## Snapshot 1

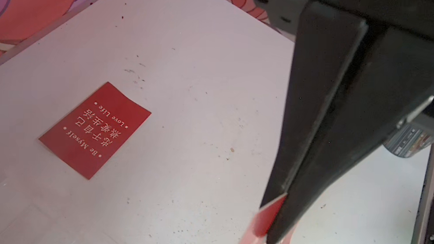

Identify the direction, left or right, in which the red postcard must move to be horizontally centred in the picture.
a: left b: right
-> b: right
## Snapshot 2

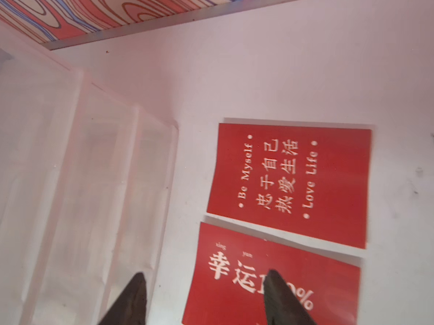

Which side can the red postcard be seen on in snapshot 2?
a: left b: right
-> b: right
